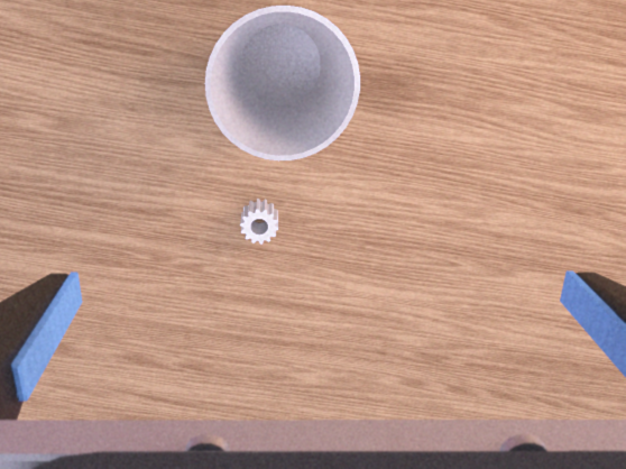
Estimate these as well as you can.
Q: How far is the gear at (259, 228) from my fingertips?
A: 300 mm.
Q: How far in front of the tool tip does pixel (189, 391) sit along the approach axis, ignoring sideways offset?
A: Estimated 285 mm.
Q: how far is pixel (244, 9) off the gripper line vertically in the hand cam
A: Target offset 34 mm up.
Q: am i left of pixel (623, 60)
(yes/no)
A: yes
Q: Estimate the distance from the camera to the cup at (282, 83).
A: Somewhere near 383 mm.
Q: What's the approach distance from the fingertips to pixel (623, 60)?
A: Estimated 286 mm.
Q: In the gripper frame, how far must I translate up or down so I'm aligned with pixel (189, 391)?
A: Nudge it 271 mm down.
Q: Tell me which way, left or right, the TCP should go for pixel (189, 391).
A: That's left.
